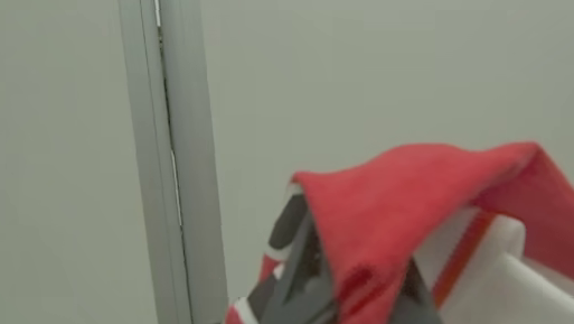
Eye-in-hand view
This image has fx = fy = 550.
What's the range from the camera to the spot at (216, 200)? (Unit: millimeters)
Measured from the camera, the spot at (216, 200) is 549 mm away.
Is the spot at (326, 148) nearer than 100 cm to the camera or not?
Yes
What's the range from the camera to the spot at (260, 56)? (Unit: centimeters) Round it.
From the viewpoint of this photo, the spot at (260, 56) is 56 cm away.
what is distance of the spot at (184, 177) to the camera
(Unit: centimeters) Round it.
The spot at (184, 177) is at a depth of 54 cm.
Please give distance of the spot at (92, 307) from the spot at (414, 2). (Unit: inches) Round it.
The direct distance between the spot at (92, 307) and the spot at (414, 2) works out to 18 in.
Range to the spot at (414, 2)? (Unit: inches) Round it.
The depth of the spot at (414, 2) is 25 in.
